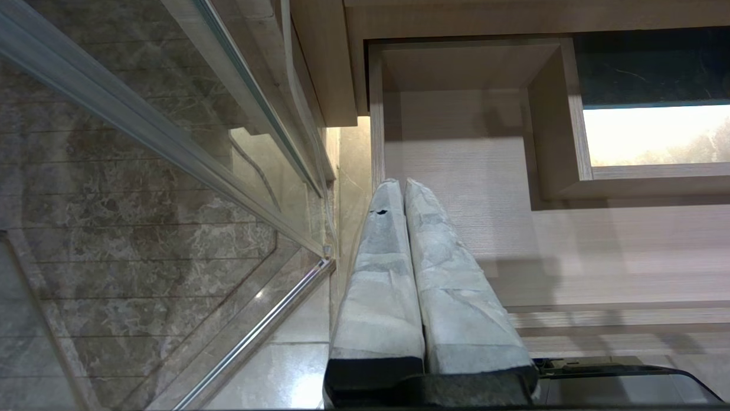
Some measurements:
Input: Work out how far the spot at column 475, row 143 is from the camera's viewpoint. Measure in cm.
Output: 60.9 cm
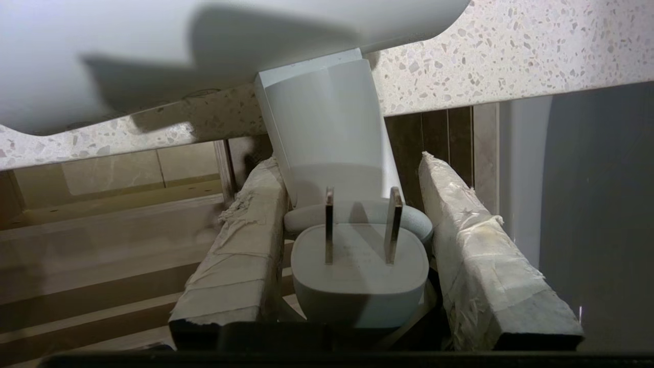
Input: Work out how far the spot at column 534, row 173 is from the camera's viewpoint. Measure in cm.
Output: 50.3 cm
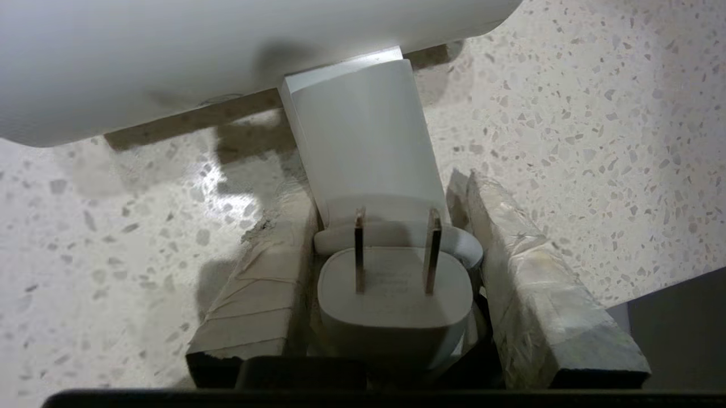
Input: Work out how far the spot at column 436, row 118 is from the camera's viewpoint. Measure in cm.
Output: 16.0 cm
